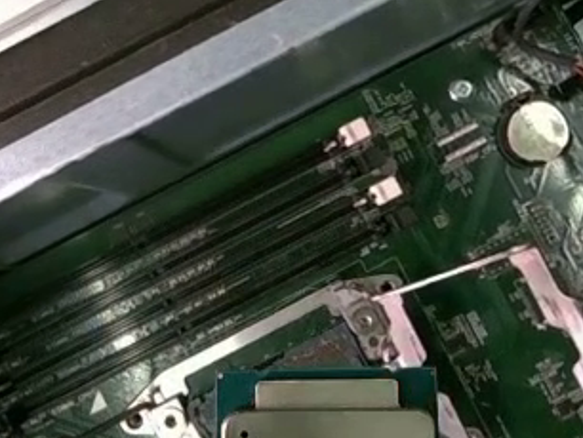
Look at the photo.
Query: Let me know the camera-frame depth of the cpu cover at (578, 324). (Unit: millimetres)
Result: Roughly 201 mm
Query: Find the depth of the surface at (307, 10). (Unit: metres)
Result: Roughly 0.103 m
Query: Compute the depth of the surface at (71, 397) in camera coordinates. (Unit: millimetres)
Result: Roughly 251 mm
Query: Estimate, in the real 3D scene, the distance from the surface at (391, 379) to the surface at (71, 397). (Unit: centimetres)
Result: Roughly 13.4 cm
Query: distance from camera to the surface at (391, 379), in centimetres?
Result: Roughly 15.8 cm
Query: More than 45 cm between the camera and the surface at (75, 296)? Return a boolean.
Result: False
